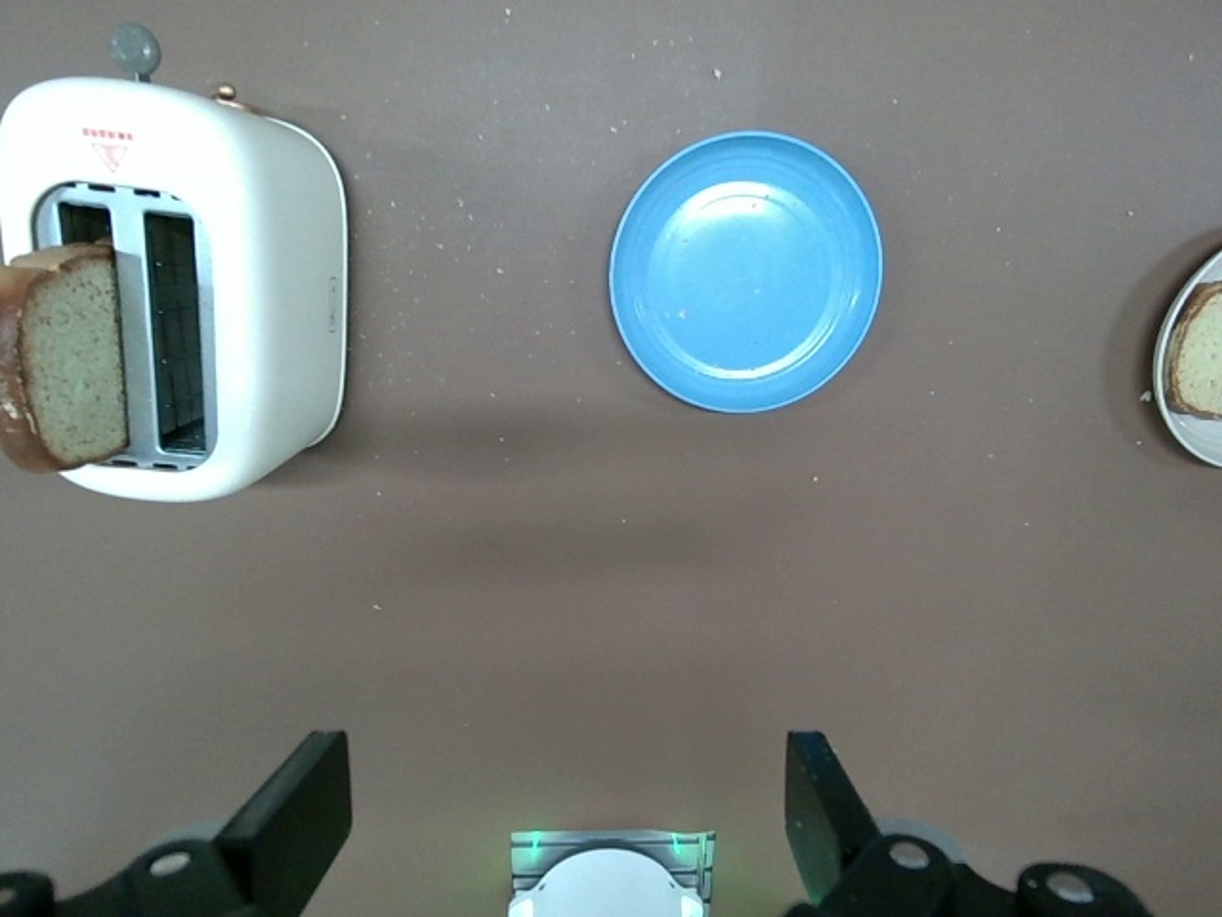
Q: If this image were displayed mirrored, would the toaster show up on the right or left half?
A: right
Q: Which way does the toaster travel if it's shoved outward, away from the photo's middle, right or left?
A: left
